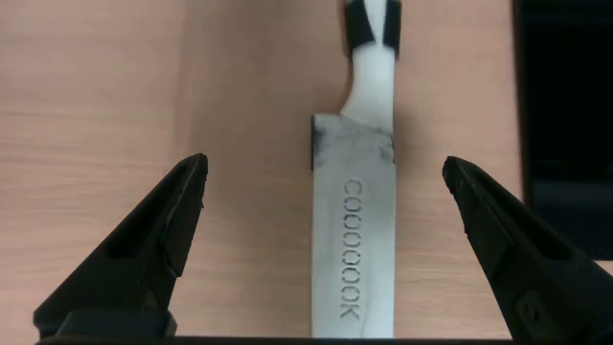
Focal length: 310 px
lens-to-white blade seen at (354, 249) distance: 16.6 centimeters
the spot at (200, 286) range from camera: 17.4 centimeters
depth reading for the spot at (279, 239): 17.9 centimeters
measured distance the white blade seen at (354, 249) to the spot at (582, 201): 14.1 centimeters
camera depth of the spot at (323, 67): 19.5 centimeters
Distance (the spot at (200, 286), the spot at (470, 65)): 21.0 centimeters
